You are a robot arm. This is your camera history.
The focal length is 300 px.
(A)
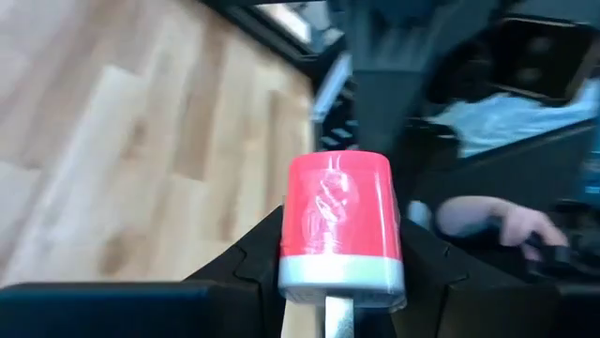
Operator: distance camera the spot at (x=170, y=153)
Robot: ~346 mm
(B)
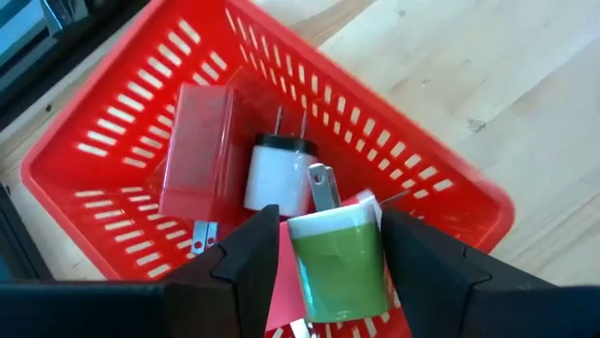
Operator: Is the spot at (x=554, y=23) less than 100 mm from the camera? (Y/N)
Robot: N
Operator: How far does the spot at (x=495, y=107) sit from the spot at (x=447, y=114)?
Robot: ~23 mm
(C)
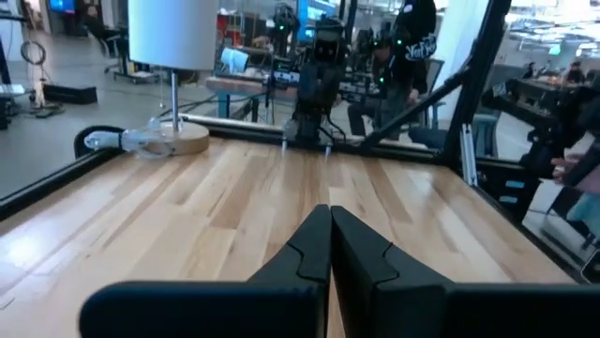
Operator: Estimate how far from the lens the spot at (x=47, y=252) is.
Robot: ~282 mm
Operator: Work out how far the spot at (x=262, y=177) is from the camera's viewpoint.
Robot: ~461 mm
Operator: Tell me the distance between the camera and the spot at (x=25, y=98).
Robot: ~2703 mm
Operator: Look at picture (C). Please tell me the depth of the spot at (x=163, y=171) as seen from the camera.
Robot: ~440 mm
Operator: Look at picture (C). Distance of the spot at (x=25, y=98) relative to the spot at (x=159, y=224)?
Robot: ~3397 mm
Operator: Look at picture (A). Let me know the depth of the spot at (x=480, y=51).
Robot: ~173 mm
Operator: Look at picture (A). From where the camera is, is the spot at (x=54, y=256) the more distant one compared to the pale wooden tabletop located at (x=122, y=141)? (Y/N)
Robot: N
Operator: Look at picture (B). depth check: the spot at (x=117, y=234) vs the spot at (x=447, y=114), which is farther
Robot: the spot at (x=447, y=114)
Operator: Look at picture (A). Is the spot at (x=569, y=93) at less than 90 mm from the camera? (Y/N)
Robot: N
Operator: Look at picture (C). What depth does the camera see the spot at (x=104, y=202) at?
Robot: ~359 mm
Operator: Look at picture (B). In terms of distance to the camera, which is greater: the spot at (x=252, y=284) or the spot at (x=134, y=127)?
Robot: the spot at (x=134, y=127)
